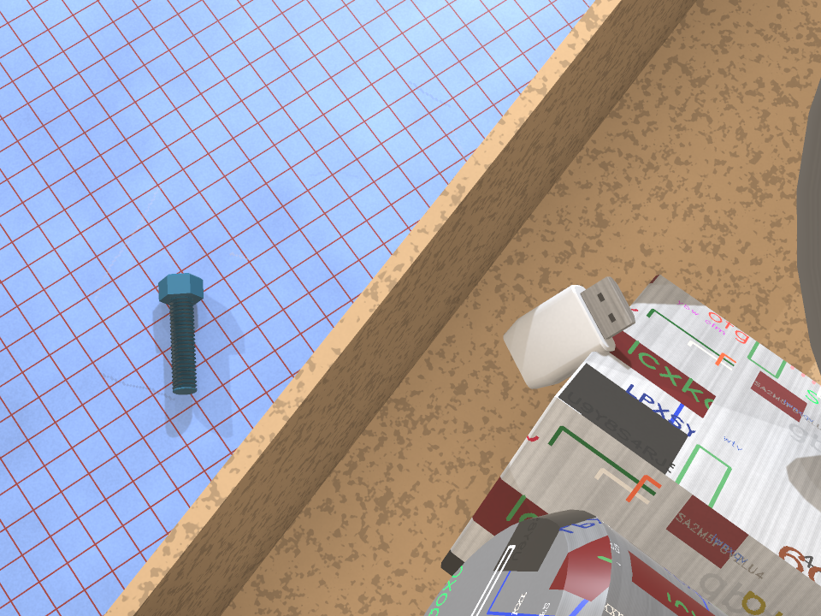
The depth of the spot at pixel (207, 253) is 19.2 inches.
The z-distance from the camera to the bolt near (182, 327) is 18.5 inches.
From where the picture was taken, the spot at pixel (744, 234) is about 19.5 inches away.
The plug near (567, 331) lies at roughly 15.3 inches from the camera.
